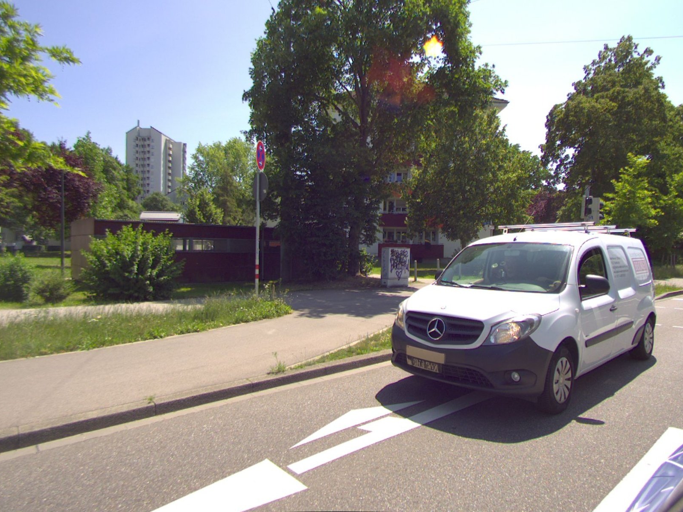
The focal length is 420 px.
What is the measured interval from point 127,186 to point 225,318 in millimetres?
73457

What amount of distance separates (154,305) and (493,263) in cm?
735

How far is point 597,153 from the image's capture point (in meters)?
28.3

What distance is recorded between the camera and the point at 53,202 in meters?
19.7

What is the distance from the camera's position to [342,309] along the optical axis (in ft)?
30.9

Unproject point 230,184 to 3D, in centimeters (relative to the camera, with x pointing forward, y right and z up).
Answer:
(5406, -1419, 875)

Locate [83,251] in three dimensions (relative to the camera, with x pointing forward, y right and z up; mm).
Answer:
(11828, -7250, 127)

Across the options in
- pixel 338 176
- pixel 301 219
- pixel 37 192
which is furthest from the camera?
pixel 37 192

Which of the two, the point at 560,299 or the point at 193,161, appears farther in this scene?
the point at 193,161

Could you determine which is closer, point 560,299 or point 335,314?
point 560,299

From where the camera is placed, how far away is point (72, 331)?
6.12 metres

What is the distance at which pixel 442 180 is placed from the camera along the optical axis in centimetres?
2553

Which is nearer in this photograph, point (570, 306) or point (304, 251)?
point (570, 306)

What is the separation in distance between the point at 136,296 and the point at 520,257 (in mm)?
8995

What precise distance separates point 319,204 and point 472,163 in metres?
14.0

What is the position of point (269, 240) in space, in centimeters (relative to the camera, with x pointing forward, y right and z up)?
(1819, -310, 64)

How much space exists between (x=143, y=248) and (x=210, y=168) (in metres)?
55.6

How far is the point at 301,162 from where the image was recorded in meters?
13.5

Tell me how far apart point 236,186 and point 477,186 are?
3651cm

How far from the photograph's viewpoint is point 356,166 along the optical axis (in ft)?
50.8

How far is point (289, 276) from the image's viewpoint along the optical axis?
667 inches

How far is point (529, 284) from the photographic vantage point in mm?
4694

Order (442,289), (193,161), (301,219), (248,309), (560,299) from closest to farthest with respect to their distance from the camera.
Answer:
(560,299) → (442,289) → (248,309) → (301,219) → (193,161)
